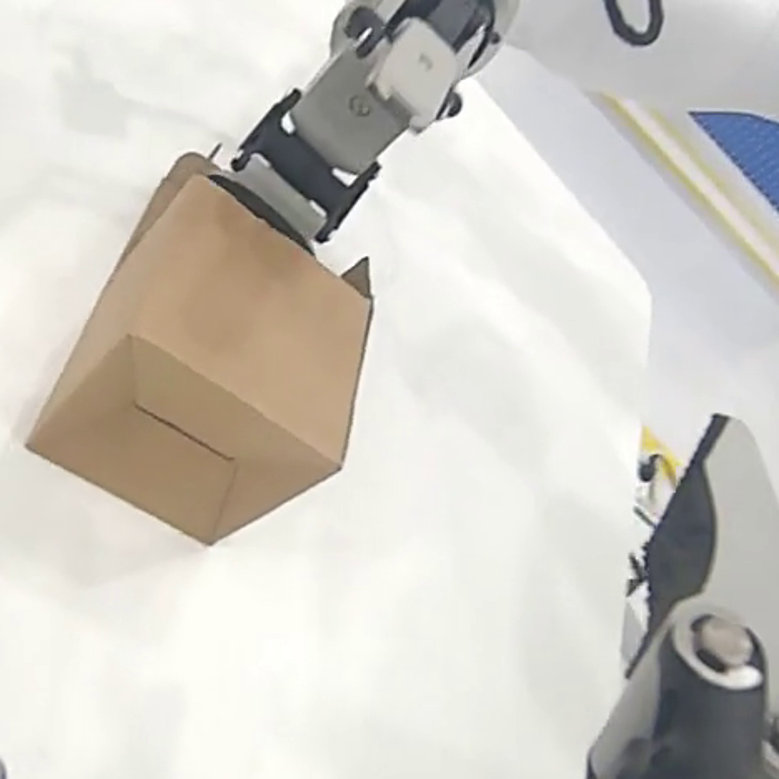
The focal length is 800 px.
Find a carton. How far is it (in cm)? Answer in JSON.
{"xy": [212, 358], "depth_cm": 24.1}
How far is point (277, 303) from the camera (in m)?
0.270
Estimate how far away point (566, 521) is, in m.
0.474
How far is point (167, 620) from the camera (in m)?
0.283
